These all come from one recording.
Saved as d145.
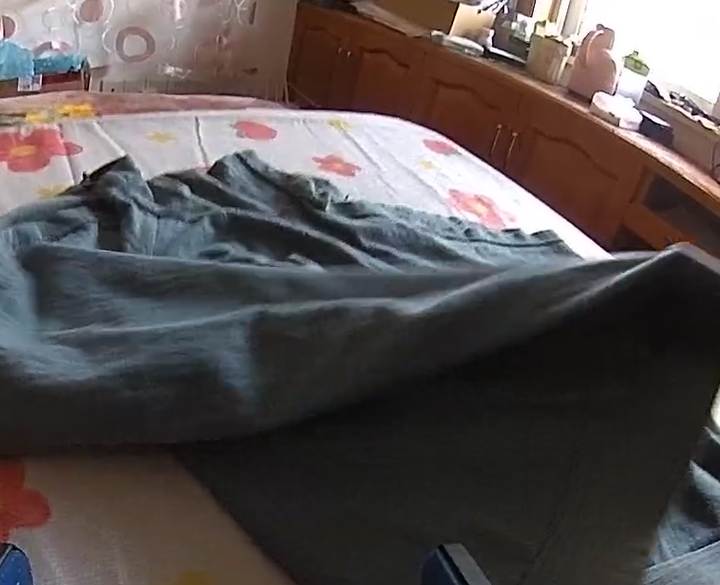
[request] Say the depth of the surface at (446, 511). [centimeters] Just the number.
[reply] 15
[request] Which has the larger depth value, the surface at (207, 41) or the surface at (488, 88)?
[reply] surface at (207, 41)
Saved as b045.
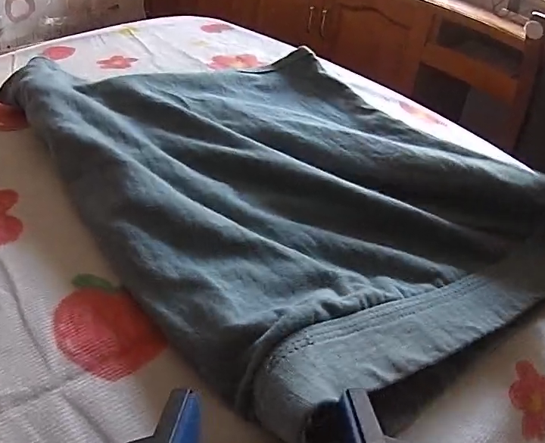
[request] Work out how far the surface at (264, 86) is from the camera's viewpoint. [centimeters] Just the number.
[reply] 32
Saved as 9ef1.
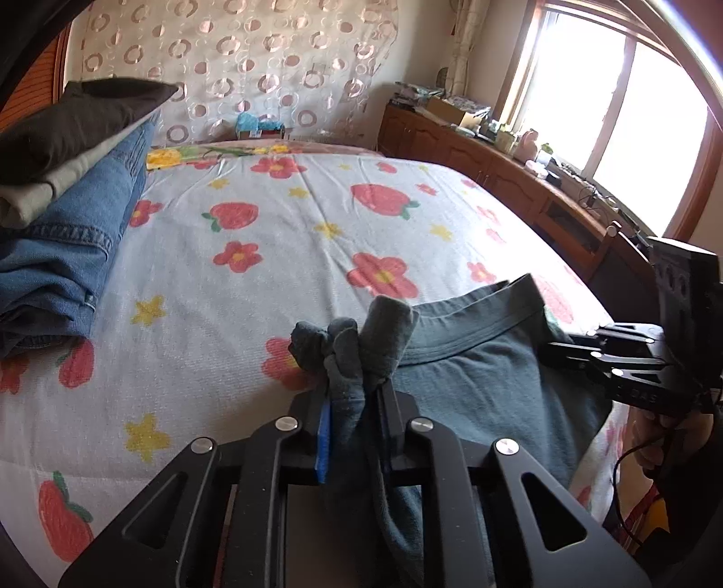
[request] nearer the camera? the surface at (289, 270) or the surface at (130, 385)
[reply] surface at (130, 385)
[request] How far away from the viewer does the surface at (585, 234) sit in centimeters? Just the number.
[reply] 91
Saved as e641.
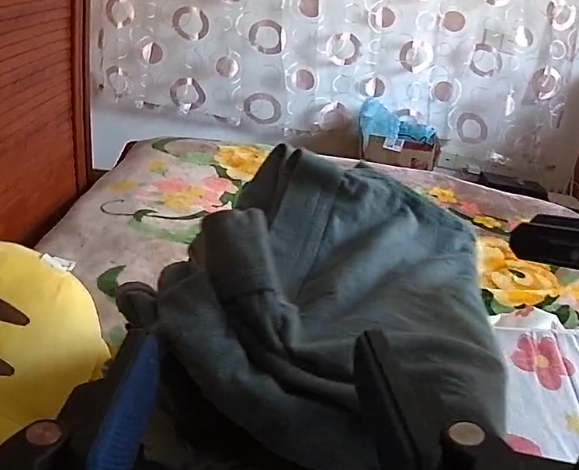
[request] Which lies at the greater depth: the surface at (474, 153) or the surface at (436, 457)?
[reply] surface at (474, 153)
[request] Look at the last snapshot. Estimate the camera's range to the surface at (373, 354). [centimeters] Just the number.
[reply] 10
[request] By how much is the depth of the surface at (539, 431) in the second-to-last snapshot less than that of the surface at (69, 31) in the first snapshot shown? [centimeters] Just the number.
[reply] 146
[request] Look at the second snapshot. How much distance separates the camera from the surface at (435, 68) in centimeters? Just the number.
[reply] 130
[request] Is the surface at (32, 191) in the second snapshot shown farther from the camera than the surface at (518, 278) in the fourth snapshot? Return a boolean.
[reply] false
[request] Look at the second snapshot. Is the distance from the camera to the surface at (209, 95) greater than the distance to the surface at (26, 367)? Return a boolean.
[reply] true
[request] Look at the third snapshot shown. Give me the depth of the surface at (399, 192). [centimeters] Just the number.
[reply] 31
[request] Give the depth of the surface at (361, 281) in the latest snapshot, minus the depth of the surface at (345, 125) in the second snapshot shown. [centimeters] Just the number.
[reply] -8
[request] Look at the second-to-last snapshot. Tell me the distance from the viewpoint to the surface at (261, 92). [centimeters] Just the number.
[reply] 131
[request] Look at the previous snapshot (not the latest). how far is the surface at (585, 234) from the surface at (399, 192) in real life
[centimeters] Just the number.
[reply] 116
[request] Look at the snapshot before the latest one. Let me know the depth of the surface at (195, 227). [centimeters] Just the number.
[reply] 19
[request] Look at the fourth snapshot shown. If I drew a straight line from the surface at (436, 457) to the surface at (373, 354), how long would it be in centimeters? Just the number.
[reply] 3
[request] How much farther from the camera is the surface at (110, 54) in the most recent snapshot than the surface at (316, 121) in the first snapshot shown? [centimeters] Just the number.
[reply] 133
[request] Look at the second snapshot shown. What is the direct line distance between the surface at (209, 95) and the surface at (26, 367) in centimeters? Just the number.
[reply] 20
